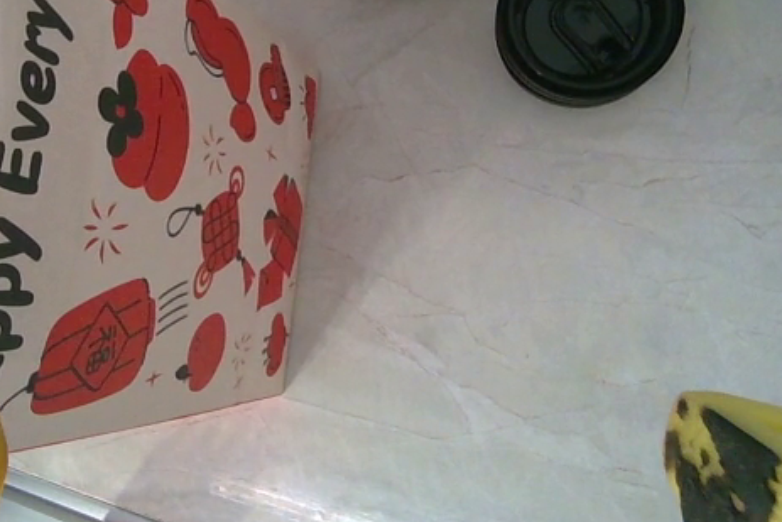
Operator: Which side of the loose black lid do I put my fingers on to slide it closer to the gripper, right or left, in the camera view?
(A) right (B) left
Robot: (A)
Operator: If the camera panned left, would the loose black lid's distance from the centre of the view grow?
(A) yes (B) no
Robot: (A)
